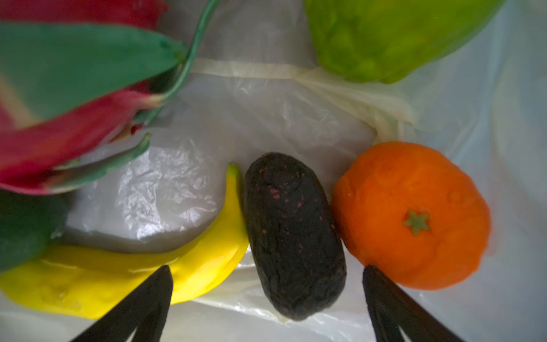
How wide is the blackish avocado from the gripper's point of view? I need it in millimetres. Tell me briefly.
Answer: Close to 46 mm.
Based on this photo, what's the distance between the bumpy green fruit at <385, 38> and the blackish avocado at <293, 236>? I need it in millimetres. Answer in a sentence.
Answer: My estimate is 86 mm.
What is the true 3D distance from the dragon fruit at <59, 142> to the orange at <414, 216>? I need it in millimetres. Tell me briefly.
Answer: Straight line: 141 mm.
